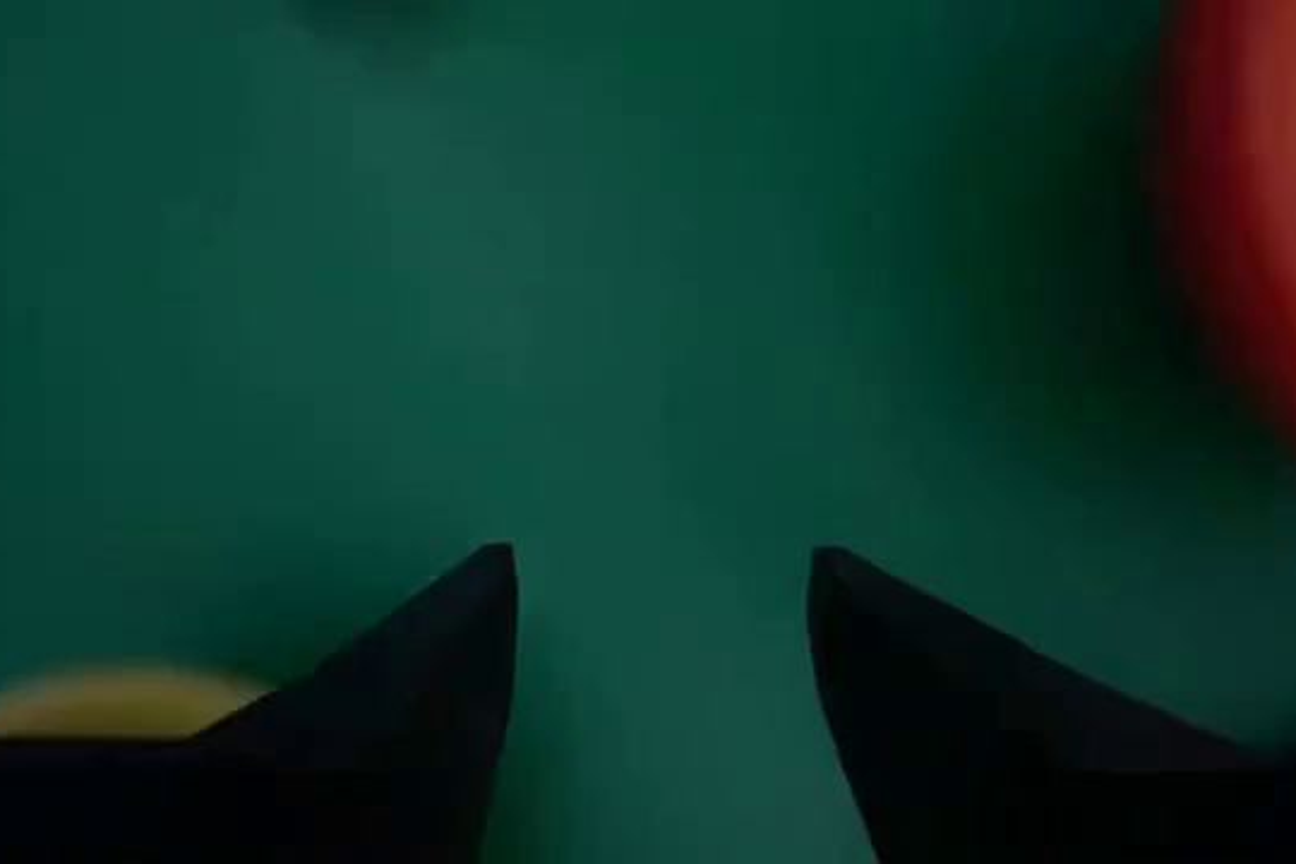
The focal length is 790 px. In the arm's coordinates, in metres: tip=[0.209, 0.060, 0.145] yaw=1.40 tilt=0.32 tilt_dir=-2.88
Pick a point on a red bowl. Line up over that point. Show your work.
Red bowl: at (1285, 296)
Spot straight below the gripper: (683, 458)
Offset right in the picture ≈ 0.124 m
Offset up in the picture ≈ 0.043 m
Picture right, in the arm's axes = (cos(yaw), sin(yaw)) = (cos(1.40), sin(1.40)) = (0.170, 0.985)
Picture up, in the arm's axes = (-sin(yaw), cos(yaw)) = (-0.985, 0.170)
Move = offset right * picture right + offset up * picture up = 0.124 * (0.170, 0.985) + 0.043 * (-0.985, 0.170) = (-0.021, 0.129) m
New position = tip + move = (0.209, 0.060) + (-0.021, 0.129) = (0.188, 0.189) m
Length of the move = sqrt((-0.021)^2 + 0.129^2) = 0.131 m
Lined up before moving (within 0.02 m)? 0.131 >= 0.02, so no
